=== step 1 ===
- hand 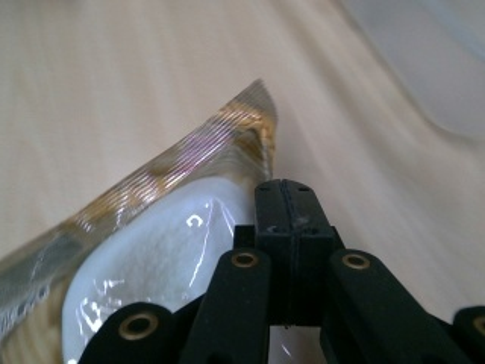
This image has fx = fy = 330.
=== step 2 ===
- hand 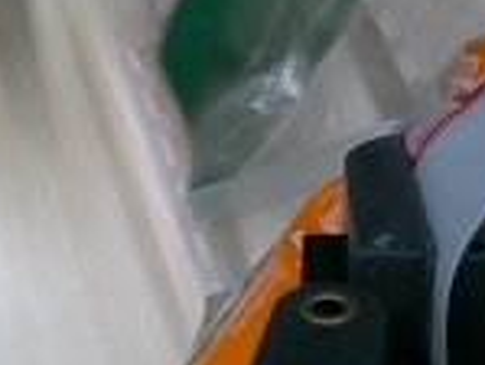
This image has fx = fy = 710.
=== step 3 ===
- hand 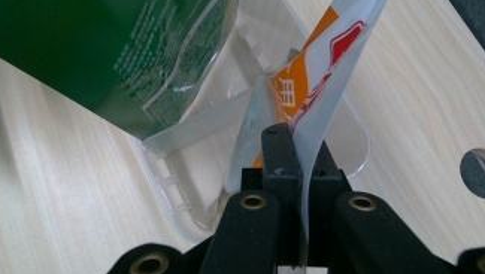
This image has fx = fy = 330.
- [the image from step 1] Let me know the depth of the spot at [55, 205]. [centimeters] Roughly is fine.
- 15 cm
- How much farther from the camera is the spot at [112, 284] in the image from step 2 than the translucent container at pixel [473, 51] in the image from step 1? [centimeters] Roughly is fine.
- 18 cm
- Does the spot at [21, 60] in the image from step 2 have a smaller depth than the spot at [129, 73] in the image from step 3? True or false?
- false
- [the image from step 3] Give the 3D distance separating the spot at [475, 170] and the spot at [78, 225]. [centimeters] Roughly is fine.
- 37 cm
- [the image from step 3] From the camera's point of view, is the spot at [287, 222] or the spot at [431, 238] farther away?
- the spot at [431, 238]
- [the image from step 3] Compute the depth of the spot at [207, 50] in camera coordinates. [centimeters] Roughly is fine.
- 22 cm
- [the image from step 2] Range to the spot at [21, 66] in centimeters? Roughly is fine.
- 36 cm
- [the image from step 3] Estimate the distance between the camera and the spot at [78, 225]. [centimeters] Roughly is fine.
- 28 cm
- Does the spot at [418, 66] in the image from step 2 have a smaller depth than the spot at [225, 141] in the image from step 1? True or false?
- false
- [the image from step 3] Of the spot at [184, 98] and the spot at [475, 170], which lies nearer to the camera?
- the spot at [184, 98]
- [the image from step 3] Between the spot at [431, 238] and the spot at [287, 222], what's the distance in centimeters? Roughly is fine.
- 27 cm
